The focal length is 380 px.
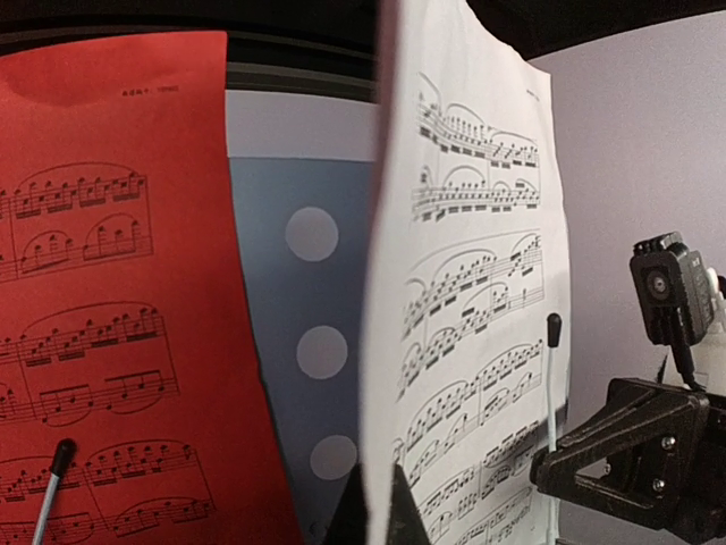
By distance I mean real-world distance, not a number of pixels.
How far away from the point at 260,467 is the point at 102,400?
61 mm

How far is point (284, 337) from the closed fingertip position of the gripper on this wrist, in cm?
6.6

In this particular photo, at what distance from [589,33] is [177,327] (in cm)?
322.1

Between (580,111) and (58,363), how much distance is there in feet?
2.169

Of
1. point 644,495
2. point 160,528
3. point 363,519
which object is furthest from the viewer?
point 644,495

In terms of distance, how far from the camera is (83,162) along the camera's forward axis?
3.54 inches

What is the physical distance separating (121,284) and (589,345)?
0.657 meters

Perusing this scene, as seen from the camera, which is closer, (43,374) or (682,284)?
(43,374)

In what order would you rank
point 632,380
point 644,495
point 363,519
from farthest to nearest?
point 632,380 → point 644,495 → point 363,519

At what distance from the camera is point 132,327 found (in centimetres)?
10.1

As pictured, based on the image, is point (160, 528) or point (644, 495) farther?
point (644, 495)

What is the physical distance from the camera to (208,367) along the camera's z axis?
116mm

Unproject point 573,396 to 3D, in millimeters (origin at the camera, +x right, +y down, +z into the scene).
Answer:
(364, 204, 610)

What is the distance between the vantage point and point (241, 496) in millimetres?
117

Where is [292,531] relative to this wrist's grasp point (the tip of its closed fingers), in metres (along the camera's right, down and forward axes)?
(-0.034, 0.046, 0.036)

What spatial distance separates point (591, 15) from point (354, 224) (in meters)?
3.170

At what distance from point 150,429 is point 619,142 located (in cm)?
62.6

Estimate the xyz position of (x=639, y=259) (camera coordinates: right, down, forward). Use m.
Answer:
(0.133, -0.012, 0.159)

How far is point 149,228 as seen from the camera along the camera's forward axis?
0.106 metres

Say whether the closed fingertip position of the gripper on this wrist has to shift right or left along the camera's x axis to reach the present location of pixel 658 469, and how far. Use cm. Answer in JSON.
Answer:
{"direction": "right", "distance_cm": 13.0}

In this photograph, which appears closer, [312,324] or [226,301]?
[226,301]

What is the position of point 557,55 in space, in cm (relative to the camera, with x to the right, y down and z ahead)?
(30.4, -37.7, 50.3)

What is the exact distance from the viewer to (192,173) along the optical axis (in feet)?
0.375

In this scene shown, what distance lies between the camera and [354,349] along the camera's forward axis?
16.0 cm

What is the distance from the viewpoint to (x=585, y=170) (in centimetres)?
51.9

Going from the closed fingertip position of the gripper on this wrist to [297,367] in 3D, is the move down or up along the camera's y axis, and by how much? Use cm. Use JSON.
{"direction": "up", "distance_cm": 2.1}

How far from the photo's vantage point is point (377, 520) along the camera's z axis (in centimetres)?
6.5
